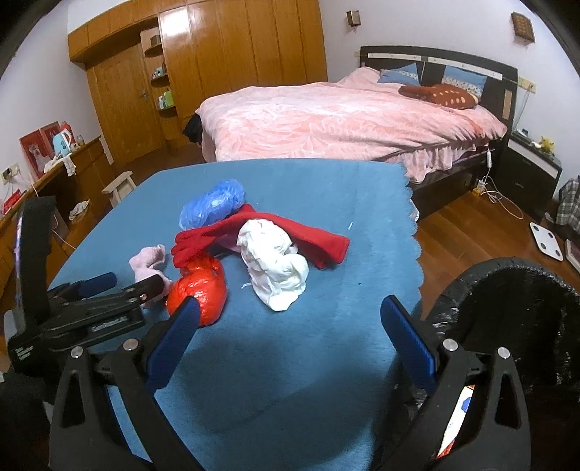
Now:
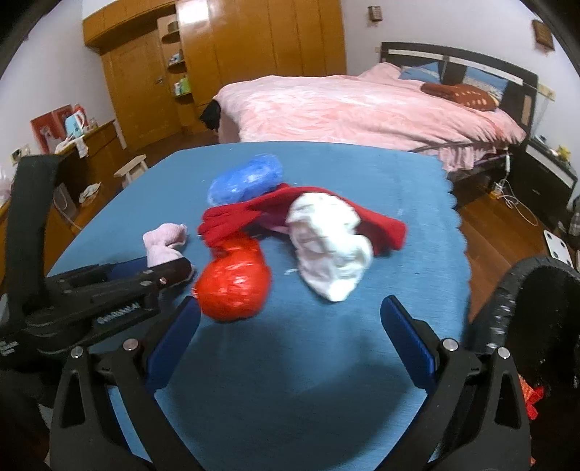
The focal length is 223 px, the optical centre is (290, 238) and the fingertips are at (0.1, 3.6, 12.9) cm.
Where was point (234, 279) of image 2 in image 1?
[194, 294]
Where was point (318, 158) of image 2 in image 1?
[281, 176]
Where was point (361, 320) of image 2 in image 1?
[303, 326]
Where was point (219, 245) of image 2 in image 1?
[184, 266]
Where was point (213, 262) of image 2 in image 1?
[179, 280]
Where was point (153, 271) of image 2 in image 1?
[134, 289]
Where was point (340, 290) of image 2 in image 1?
[283, 301]
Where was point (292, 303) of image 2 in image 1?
[245, 312]
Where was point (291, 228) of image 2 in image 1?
[241, 249]
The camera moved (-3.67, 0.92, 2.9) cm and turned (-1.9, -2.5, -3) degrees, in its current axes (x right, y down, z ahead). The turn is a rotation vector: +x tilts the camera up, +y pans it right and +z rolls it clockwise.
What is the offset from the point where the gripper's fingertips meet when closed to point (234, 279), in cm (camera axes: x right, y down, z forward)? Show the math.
Same point in image 1: (194, 294)
Lens distortion: too large to triangulate
Estimated depth ≈ 14.2 cm
Right of the camera ≈ -3.7 cm
Down from the camera ≈ 2.8 cm
From the fingertips = (right, down, depth) − fingertips = (-3.7, 2.8, 14.2) − (0.1, 3.6, 12.9) = (-3.8, -0.8, 1.3) cm
Would closing now pinch that exact spot? maybe
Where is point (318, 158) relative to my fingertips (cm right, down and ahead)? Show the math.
Same point in image 1: (281, 176)
Lens distortion: too large to triangulate
Estimated depth ≈ 33.5 cm
Right of the camera ≈ 4.4 cm
Down from the camera ≈ -12.7 cm
From the fingertips = (right, down, depth) − fingertips = (4.4, -12.7, 33.5) − (0.1, 3.6, 12.9) = (4.3, -16.3, 20.6) cm
Would closing now pinch that exact spot? no
